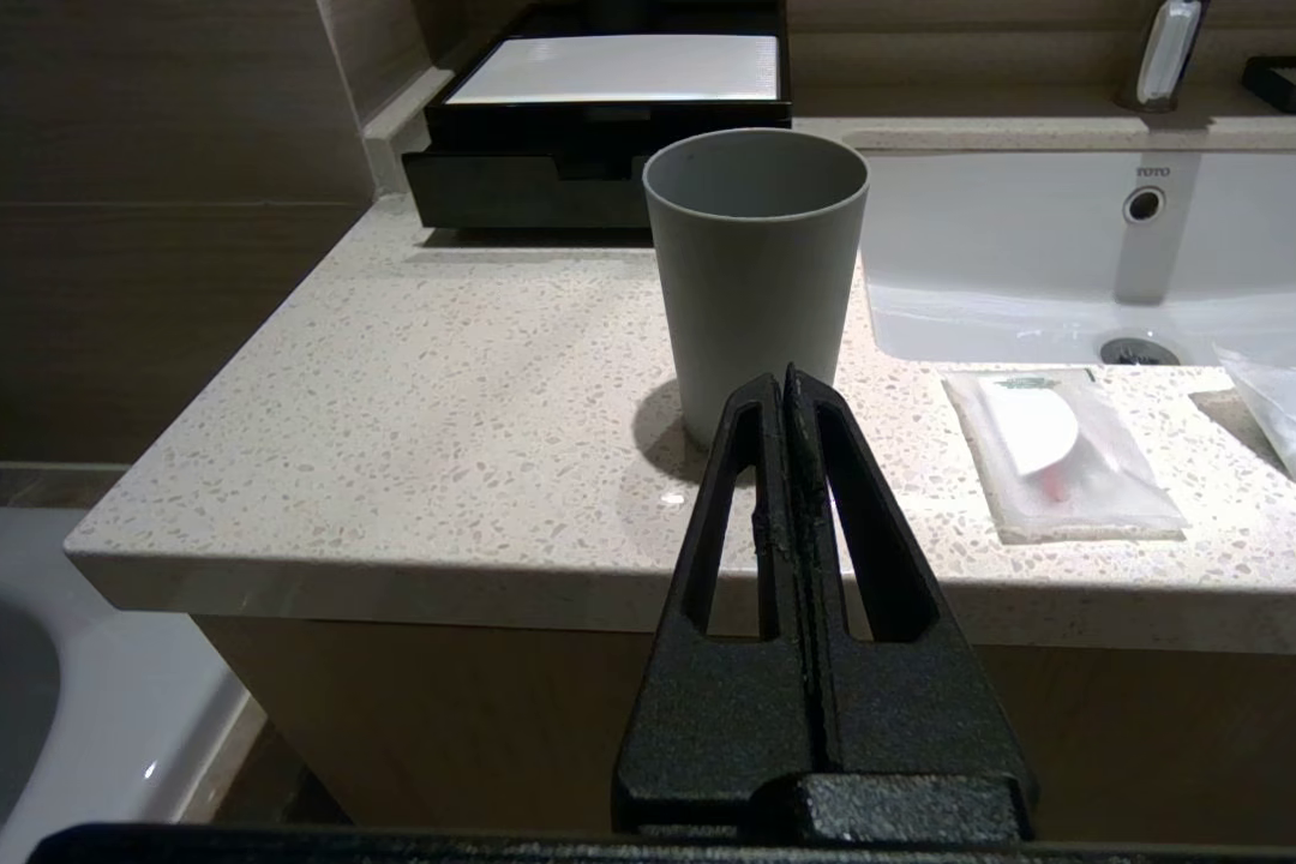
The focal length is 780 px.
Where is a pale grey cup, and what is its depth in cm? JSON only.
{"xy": [756, 270], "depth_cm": 24.3}
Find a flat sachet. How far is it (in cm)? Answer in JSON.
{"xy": [1060, 450], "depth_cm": 30.2}
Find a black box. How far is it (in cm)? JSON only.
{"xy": [611, 109], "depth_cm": 44.7}
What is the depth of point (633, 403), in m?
0.345
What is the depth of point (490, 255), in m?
0.450
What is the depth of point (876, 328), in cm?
61.7
